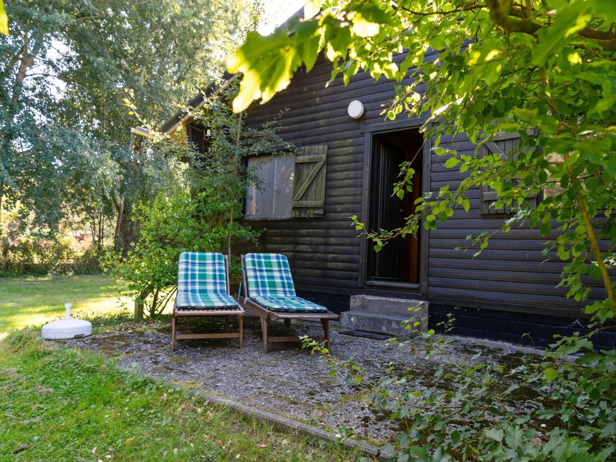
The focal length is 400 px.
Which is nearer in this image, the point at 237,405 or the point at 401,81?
the point at 401,81

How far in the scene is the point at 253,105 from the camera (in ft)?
23.7

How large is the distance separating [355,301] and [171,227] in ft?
9.23

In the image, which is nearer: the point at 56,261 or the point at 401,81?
the point at 401,81

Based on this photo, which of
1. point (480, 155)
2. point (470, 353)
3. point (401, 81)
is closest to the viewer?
point (401, 81)

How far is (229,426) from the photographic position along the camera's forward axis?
2326mm

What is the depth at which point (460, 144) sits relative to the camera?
506cm

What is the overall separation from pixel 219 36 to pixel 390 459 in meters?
6.45

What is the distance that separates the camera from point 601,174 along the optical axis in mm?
1583

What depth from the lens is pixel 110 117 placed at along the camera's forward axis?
40.1 ft

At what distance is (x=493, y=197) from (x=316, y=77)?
3433mm

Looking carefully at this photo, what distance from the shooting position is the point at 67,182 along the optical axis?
1112cm

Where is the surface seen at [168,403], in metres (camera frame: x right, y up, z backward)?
(-0.90, -1.12, -2.59)

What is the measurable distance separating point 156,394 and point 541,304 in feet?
13.3

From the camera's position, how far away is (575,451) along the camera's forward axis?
3.18 ft

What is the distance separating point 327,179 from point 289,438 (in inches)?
177

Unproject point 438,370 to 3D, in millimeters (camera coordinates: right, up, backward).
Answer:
(582, -622, -1777)

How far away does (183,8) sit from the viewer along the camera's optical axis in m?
12.9

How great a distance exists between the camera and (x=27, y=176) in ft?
32.3

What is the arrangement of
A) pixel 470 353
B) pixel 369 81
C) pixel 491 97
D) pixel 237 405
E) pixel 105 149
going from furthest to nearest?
1. pixel 105 149
2. pixel 369 81
3. pixel 470 353
4. pixel 237 405
5. pixel 491 97

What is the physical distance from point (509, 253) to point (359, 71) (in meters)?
3.38

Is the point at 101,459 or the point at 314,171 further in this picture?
the point at 314,171

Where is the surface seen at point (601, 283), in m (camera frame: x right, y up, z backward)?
(3.03, -0.54, -4.12)
